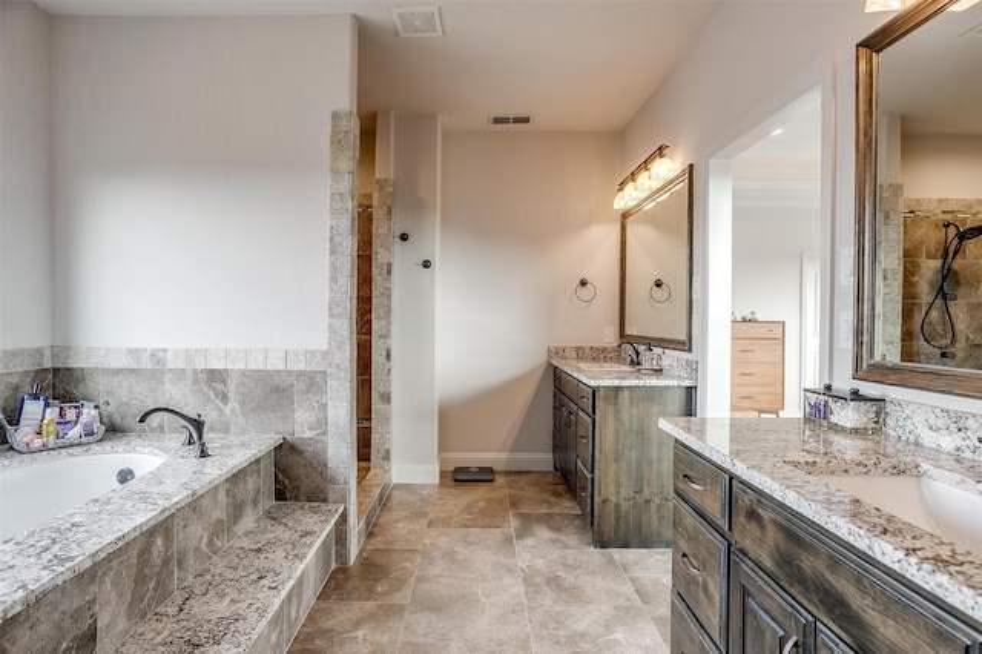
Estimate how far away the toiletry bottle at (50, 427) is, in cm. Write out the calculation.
Opposite edges: (52, 406), (47, 448)
Actual span ≈ 19.3 cm
Apparent span = sqrt((52 - 47)^2 + (448 - 406)^2) = 42 px
Focal length ≈ 500 px
Depth = focal length * actual span / apparent span = 500 * 19.3 / 42 = 229.8 cm
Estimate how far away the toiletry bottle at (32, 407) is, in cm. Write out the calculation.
Opposite edges: (38, 383), (29, 427)
Actual span ≈ 20.7 cm
Apparent span = sqrt((38 - 29)^2 + (427 - 383)^2) = 45 px
Depth = focal length * actual span / apparent span = 500 * 20.7 / 45 = 230.0 cm
